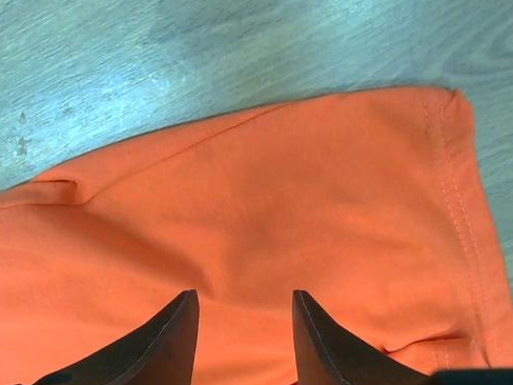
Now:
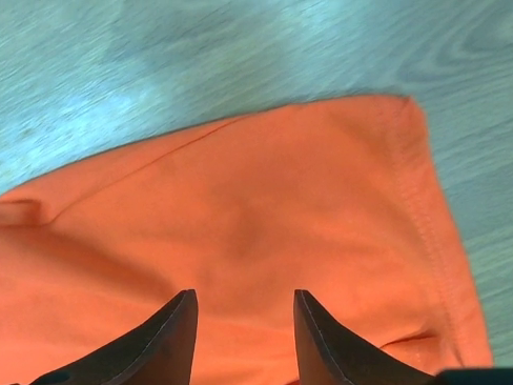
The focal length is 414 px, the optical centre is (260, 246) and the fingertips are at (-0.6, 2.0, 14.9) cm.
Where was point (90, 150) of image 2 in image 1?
[129, 132]
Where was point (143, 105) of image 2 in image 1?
[183, 88]
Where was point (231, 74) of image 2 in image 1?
[274, 59]
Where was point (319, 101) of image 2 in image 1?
[363, 91]
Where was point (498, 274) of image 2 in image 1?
out of view
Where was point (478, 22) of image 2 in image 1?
out of view
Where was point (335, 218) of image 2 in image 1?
[372, 212]
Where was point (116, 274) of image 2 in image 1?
[147, 257]
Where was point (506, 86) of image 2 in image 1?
out of view
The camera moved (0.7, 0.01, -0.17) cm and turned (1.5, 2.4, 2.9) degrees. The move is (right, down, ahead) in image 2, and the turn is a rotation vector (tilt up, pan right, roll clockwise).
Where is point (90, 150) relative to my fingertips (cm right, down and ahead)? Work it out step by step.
Same point in image 1: (129, 132)
Lens distortion: small
Corrected for the turn = (129, 132) rotated by (-1.5, -2.4, -2.9) degrees = (105, 149)
Disparity in x = 105 − 90 = 15 px
Pixels from centre = 105 − 260 = -155 px
Depth = (focal length × move right − pixels from centre × move ahead) / disparity = (414 × 0.7 − (-155) × (-0.17)) / 15 = (289.8 − 26.35) / 15 = 263.45 / 15 = 17.6 cm
Right of the camera = (x − centre x) × depth / focal length = (90 − 260) × 17.6 / 414 = -7.2 cm
Down from the camera = (y − centre y) × depth / focal length = (150 − 246) × 17.6 / 414 = -4.1 cm
Offset = (right, down, depth) − fingertips = (-7.2, -4.1, 17.6) − (-0.6, 2.0, 14.9) = (-6.6, -6.1, 2.7) cm
Between the fingers? no
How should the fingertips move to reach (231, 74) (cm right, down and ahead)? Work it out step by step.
Same point in image 1: (274, 59)
Lens distortion: small
Corrected for the turn = (274, 59) rotated by (-1.5, -2.4, -2.9) degrees = (248, 72)
Disparity in x = 248 − 231 = 17 px
Pixels from centre = 248 − 260 = -12 px
Depth = (focal length × move right − pixels from centre × move ahead) / disparity = (414 × 0.7 − (-12) × (-0.17)) / 17 = (289.8 − 2.04) / 17 = 287.76 / 17 = 16.9 cm
Right of the camera = (x − centre x) × depth / focal length = (231 − 260) × 16.9 / 414 = -1.2 cm
Down from the camera = (y − centre y) × depth / focal length = (74 − 246) × 16.9 / 414 = -7.0 cm
Offset = (right, down, depth) − fingertips = (-1.2, -7.0, 16.9) − (-0.6, 2.0, 14.9) = (-0.6, -9.0, 2.0) cm
Between the fingers? no
